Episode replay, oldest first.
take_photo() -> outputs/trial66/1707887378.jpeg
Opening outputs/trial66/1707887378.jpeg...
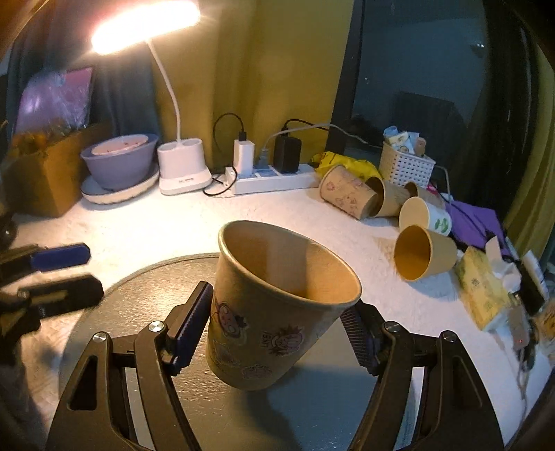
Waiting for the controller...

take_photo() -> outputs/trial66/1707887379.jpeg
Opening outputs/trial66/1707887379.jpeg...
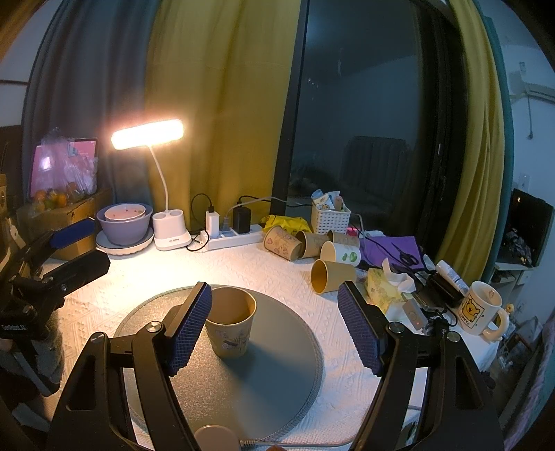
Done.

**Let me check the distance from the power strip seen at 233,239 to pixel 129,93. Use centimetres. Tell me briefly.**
Straight line: 46.1 centimetres.

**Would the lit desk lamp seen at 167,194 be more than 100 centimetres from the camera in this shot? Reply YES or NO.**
NO

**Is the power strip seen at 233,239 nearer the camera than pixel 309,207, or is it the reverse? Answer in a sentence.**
That would be the power strip seen at 233,239.

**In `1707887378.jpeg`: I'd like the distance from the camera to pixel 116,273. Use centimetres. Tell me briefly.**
Estimated at 19.8 centimetres.

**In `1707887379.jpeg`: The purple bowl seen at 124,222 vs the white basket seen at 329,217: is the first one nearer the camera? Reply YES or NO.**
YES

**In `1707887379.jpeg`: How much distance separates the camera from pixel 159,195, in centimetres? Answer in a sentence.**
It's roughly 52.8 centimetres from the lens.

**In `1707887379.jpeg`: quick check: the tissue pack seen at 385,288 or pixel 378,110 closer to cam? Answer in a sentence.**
The tissue pack seen at 385,288 is nearer the lens.

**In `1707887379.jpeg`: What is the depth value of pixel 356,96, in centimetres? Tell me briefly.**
Close to 61.4 centimetres.

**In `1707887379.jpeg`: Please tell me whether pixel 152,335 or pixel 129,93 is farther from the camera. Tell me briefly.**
Probably pixel 129,93.

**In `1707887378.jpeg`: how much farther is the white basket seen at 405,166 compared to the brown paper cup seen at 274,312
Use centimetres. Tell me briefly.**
27.7 centimetres.

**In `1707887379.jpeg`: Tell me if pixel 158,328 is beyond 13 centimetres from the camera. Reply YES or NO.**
NO

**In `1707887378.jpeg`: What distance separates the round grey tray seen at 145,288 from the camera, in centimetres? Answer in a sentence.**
It's 19.1 centimetres away.

